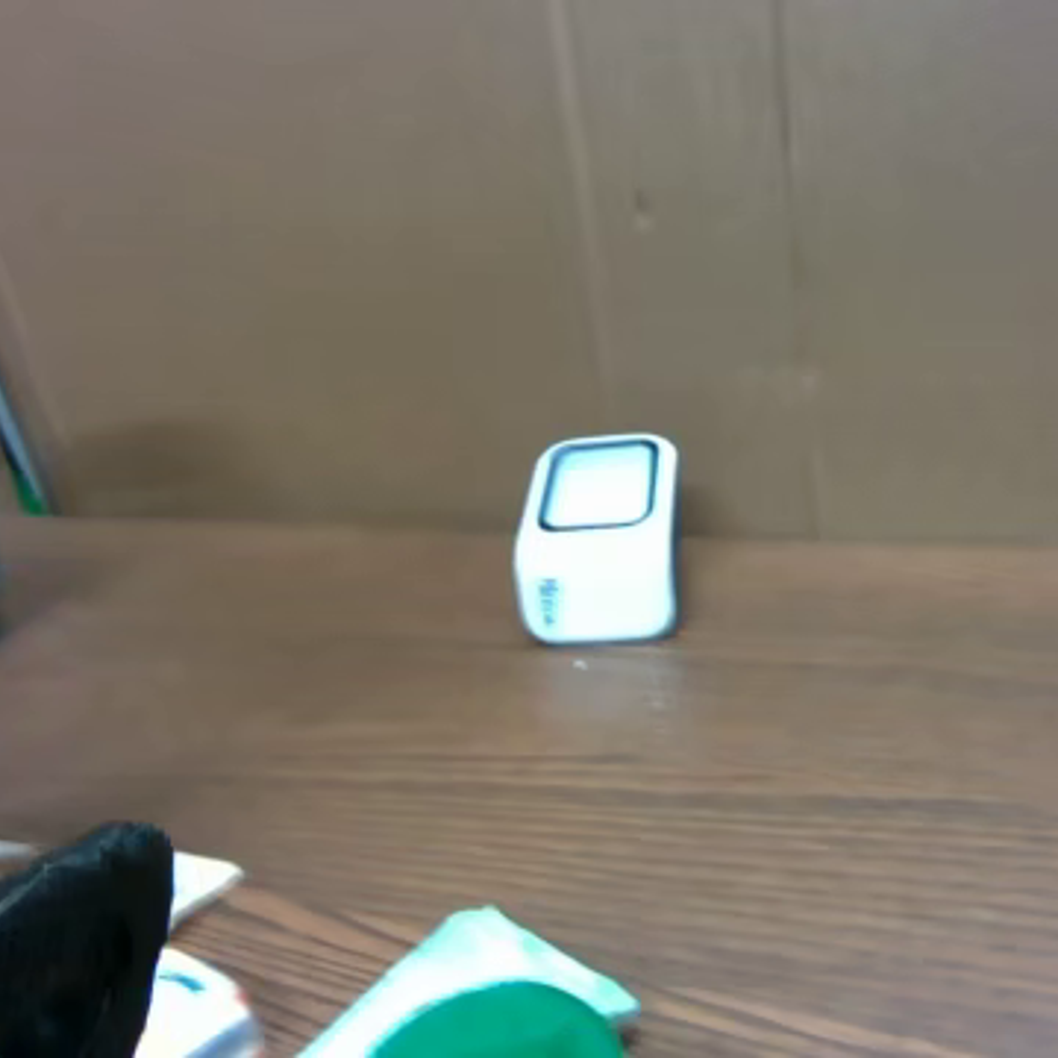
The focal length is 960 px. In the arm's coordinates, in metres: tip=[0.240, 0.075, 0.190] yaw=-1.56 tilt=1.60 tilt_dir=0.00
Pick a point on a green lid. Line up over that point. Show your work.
Green lid: at (533, 1009)
Where the gripper would land: below the image
Error right in the image ≈ -0.040 m
Error up in the image ≈ 0.089 m
Image right, in the arm's axes = (cos(yaw), sin(yaw)) = (cos(-1.56), sin(-1.56)) = (0.011, -1.000)
Image up, in the arm's axes = (-sin(yaw), cos(yaw)) = (1.000, 0.011)
Move = error right × image right + error up × image up = -0.040 × (0.011, -1.000) + 0.089 × (1.000, 0.011) = (0.089, 0.041) m
Goal = tip + move = (0.240, 0.075) + (0.089, 0.041) = (0.329, 0.116) m
Distance to move = √(0.089² + 0.041²) = 0.098 m
Already lined up (within 0.02 m)? 0.098 ≥ 0.02, so no
